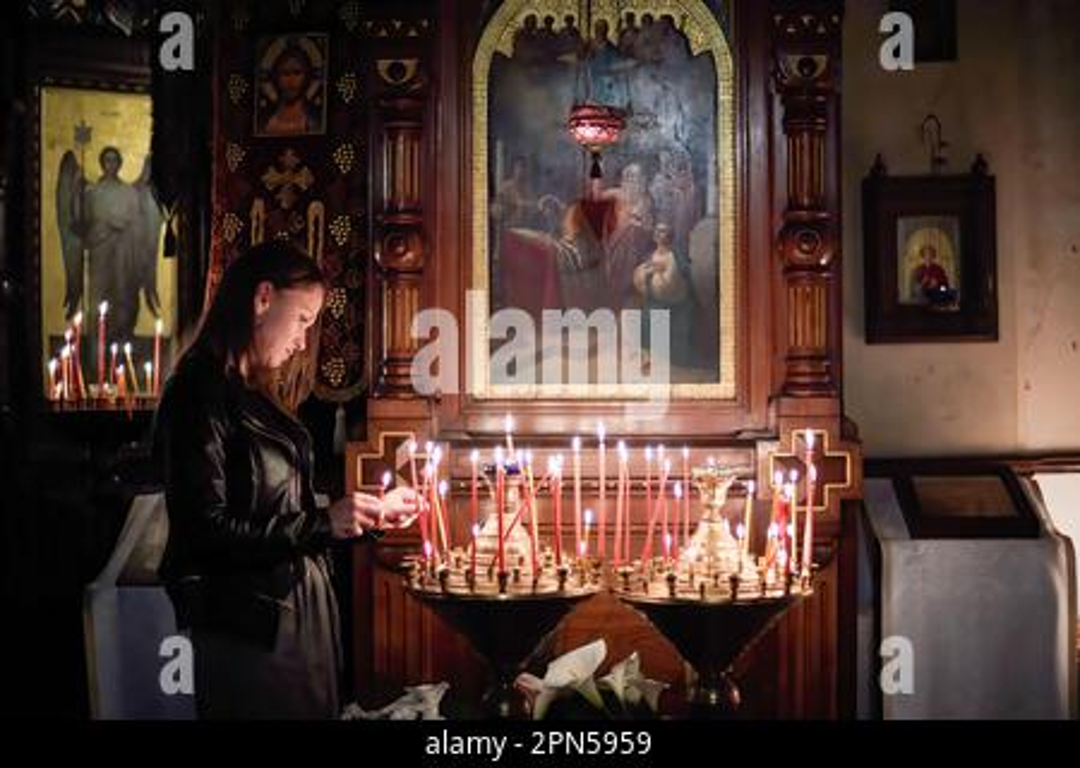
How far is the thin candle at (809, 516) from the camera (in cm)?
474.6
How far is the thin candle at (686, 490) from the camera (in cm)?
544.1
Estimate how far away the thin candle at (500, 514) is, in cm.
462.3
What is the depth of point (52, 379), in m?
6.758
